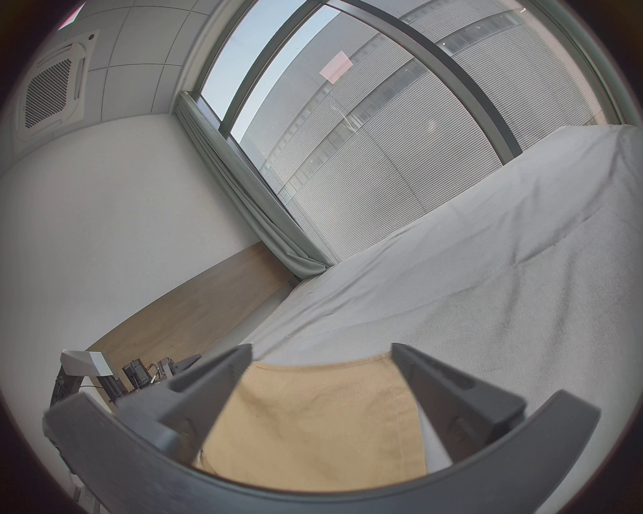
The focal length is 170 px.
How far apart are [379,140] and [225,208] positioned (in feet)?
4.158

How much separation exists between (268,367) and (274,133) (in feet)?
4.809

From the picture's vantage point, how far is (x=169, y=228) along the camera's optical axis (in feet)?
3.128

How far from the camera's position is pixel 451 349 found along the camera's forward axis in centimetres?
16.2

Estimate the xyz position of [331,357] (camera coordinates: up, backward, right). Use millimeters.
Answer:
(-197, -314, 22)

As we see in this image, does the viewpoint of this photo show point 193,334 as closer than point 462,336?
No

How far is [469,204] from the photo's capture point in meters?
0.471

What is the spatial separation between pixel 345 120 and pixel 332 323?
3.666 feet

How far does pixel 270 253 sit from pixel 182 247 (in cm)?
65.4

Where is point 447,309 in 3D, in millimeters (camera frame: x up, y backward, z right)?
(-78, -222, 193)

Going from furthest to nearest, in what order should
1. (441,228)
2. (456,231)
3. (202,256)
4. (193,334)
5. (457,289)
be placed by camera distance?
1. (202,256)
2. (193,334)
3. (441,228)
4. (456,231)
5. (457,289)

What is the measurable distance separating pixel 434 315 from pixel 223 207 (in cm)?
156.8

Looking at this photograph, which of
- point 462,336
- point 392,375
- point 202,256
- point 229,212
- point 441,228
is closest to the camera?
point 462,336

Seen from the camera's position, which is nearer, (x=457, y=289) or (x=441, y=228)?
(x=457, y=289)

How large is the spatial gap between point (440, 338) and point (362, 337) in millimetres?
153

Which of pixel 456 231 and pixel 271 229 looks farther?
pixel 271 229

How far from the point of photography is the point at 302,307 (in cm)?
74.9

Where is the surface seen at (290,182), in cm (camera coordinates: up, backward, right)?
(56.7, -124.9, -23.3)

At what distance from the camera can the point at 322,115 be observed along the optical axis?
0.935m

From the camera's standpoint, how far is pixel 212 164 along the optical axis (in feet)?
4.143

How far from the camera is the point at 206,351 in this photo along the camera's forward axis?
770 mm

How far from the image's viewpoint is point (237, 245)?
1.269m

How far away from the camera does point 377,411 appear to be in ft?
0.510
